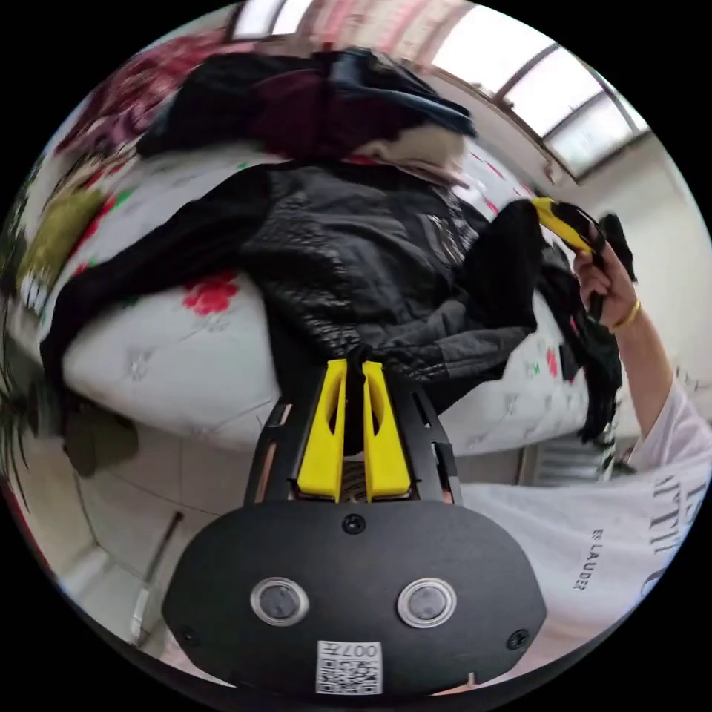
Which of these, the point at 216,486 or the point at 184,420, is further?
the point at 216,486

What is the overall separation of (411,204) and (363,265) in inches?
9.21

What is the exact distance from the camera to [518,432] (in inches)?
14.25

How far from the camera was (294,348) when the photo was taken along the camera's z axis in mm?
243

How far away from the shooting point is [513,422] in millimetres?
360

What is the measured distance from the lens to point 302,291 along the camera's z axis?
0.246m

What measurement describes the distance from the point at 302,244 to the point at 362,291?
101mm

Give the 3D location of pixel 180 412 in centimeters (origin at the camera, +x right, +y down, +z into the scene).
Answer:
(-21.4, 6.0, 19.0)

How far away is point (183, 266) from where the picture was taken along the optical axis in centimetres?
20.7

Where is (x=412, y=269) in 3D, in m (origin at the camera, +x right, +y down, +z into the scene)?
(0.080, -0.139, 0.289)

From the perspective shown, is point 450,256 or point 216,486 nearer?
point 450,256

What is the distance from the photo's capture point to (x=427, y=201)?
1.213 feet

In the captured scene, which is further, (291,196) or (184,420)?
(291,196)

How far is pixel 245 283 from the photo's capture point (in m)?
0.245

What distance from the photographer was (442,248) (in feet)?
1.085

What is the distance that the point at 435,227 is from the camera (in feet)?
1.125

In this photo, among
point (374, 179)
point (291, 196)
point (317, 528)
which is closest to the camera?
point (317, 528)

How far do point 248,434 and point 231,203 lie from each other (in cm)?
32.7

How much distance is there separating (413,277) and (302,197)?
220 millimetres

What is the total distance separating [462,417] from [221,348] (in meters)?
0.368

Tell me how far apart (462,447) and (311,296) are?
32.6 centimetres

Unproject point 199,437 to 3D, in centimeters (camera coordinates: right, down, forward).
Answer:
(-20.4, 9.5, 20.8)

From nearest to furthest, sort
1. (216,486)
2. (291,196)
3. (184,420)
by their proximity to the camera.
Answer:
(184,420)
(291,196)
(216,486)
